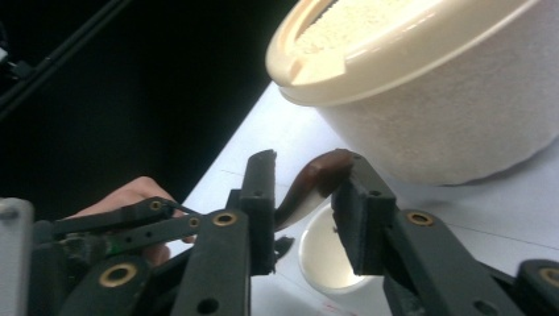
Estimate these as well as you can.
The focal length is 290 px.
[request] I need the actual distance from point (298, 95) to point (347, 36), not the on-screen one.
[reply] Somewhere around 47mm.
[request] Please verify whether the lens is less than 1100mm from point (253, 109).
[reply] yes
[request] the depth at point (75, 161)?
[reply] I'd estimate 913mm.
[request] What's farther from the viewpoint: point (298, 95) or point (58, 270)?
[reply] Point (298, 95) is the more distant one.
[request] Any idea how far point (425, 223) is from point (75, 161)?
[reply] Somewhere around 1088mm.
